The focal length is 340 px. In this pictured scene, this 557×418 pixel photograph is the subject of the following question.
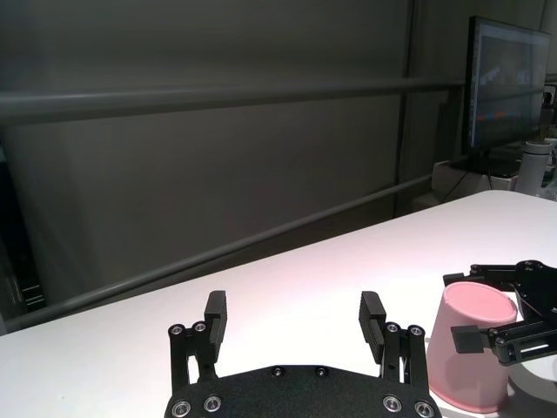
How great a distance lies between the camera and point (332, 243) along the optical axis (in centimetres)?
55.3

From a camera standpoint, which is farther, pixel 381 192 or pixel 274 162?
pixel 381 192

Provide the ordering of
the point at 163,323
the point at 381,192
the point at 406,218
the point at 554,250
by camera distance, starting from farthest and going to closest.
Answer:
the point at 381,192 > the point at 406,218 > the point at 554,250 > the point at 163,323

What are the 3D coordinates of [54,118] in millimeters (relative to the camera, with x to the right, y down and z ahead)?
(-334, -135, 510)

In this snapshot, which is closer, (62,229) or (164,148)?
(62,229)

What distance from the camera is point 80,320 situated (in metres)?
0.386

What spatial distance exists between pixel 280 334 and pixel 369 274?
6.53 inches

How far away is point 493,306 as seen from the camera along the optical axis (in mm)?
257

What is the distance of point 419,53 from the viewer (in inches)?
54.54

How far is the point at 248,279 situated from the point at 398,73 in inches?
47.08

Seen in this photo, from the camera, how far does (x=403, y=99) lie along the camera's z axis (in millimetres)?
1384

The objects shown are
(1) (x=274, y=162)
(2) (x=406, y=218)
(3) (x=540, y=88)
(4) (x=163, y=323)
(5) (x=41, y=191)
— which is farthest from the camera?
(3) (x=540, y=88)

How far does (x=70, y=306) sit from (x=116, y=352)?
36.1cm

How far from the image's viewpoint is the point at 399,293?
41.9 cm

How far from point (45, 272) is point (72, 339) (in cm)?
50.5

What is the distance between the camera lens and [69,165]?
719 mm

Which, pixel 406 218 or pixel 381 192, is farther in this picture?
pixel 381 192

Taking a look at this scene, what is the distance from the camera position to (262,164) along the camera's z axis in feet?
3.379

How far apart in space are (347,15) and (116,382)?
1.174 m

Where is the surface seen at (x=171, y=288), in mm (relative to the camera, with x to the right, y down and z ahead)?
(-136, 104, 443)

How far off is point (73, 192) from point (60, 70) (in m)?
0.247

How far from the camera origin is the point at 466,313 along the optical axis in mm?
254

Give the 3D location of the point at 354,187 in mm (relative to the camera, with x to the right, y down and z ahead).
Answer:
(312, -82, 1345)
